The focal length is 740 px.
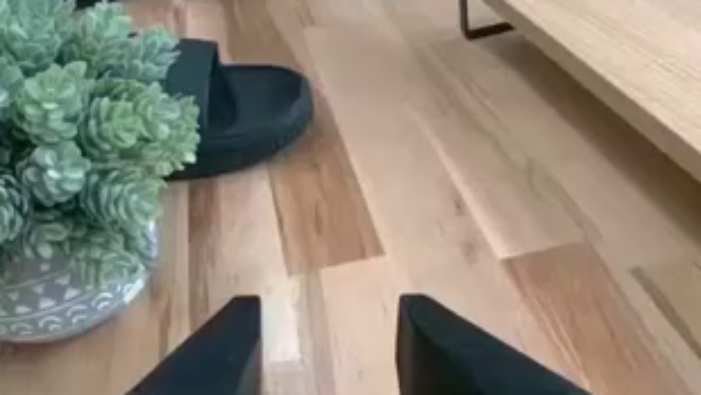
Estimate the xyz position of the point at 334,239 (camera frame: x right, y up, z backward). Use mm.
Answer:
(-8, -19, -339)

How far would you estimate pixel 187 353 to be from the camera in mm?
83

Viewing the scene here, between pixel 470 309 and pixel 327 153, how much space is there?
140 millimetres

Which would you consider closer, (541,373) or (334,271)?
(541,373)

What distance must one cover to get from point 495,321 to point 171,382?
22.6 centimetres

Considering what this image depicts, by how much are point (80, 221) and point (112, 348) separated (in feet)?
0.26

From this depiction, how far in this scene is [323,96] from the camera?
458 mm

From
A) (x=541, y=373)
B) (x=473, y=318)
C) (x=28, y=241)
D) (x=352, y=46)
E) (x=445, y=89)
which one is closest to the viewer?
(x=541, y=373)

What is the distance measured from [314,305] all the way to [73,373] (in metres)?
0.10

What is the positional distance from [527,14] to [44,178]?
27.5 centimetres

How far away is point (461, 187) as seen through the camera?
359 mm

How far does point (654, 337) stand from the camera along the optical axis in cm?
27.3

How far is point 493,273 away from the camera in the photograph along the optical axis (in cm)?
30.8

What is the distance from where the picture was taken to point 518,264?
311mm

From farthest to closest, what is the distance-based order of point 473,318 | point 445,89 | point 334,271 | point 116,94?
point 445,89 > point 334,271 > point 473,318 > point 116,94

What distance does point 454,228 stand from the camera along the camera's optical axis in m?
0.34

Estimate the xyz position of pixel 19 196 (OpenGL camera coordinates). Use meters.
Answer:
(-0.104, 0.000, -0.221)

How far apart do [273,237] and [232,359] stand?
0.871 feet

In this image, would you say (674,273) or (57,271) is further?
(674,273)

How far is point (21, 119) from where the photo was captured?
22.5 cm

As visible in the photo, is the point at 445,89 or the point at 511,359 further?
the point at 445,89

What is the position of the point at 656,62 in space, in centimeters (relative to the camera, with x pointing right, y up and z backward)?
(13.3, 5.9, -33.9)

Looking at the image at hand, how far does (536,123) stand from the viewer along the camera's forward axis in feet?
1.30
